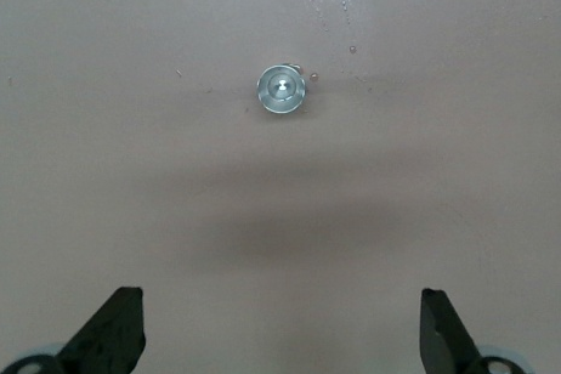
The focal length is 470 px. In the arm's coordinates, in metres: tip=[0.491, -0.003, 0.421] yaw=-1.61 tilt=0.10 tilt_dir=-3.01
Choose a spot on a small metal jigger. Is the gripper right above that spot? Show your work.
Small metal jigger: at (282, 90)
Going straight down, the gripper lands at: (299, 104)
Gap right in the image ≈ -0.014 m
Gap up in the image ≈ 0.032 m
Image right, in the arm's axes = (cos(yaw), sin(yaw)) = (cos(-1.61), sin(-1.61)) = (-0.039, -0.999)
Image up, in the arm's axes = (-sin(yaw), cos(yaw)) = (0.999, -0.039)
Move = gap right × image right + gap up × image up = -0.014 × (-0.039, -0.999) + 0.032 × (0.999, -0.039) = (0.033, 0.013) m
Goal = tip + move = (0.491, -0.003) + (0.033, 0.013) = (0.524, 0.010) m
Length of the move = √(0.033² + 0.013²) = 0.035 m
Lined up (within 0.02 m)? 0.035 ≥ 0.02, so no
